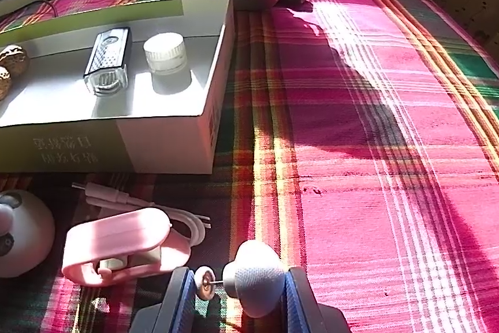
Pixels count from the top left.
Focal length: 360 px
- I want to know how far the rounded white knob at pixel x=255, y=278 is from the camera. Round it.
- 0.11 m
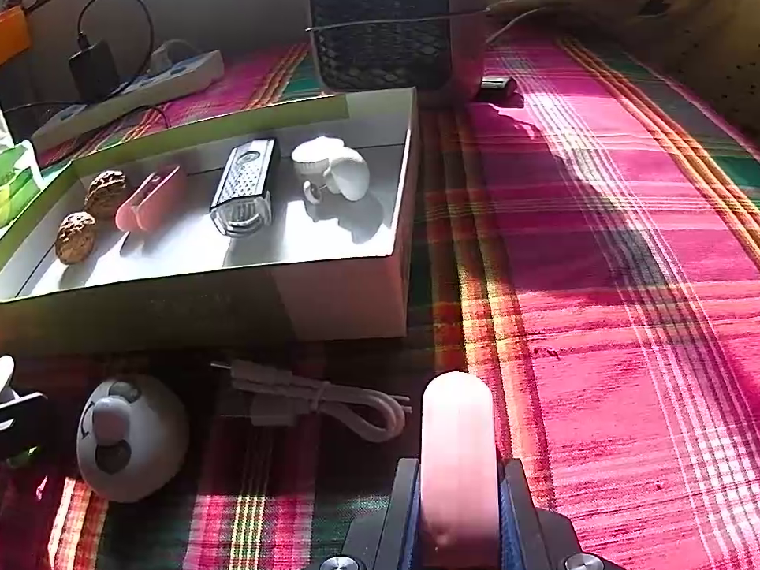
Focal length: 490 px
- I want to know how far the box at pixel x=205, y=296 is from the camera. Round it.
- 0.14 m
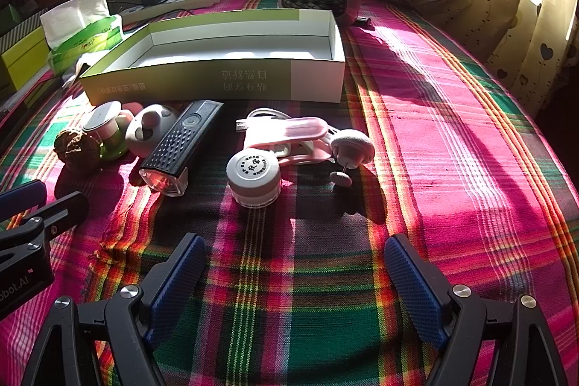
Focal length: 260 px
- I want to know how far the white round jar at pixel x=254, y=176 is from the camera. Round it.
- 0.12 m
